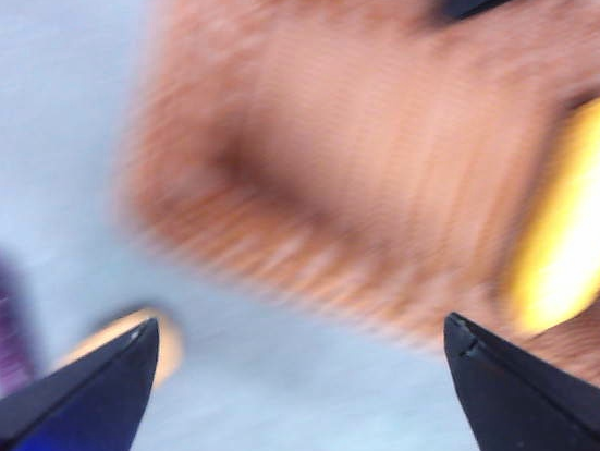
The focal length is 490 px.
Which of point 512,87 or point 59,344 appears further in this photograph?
point 59,344

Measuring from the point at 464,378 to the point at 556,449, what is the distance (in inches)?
1.35

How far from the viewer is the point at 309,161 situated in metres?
0.34

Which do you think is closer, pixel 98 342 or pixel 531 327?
pixel 531 327

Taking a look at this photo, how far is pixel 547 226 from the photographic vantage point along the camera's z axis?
0.996 feet

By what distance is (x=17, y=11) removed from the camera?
18.98 inches

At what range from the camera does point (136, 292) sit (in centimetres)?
40.6

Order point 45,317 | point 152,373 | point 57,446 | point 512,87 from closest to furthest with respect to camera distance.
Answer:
point 57,446 → point 152,373 → point 512,87 → point 45,317

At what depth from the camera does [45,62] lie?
466 millimetres

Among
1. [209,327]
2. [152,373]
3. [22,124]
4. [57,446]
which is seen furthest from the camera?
[22,124]

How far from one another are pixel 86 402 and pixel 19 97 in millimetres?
462

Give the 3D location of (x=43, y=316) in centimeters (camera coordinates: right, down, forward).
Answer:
(-21.6, 7.7, 41.9)

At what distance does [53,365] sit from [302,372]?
0.21 m

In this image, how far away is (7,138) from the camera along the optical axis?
460mm

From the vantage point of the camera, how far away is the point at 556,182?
0.30 meters

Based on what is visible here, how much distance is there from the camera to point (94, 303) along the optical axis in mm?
412

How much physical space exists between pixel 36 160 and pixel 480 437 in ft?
1.49

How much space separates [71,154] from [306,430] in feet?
1.01

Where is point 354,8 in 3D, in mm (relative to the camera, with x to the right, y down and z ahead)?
(34, -135, 311)

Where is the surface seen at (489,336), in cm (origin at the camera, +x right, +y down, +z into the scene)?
(4.2, 2.5, 11.0)

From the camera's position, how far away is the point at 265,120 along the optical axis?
0.33 metres

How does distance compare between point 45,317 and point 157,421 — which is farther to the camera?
point 45,317

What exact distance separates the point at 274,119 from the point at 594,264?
217mm
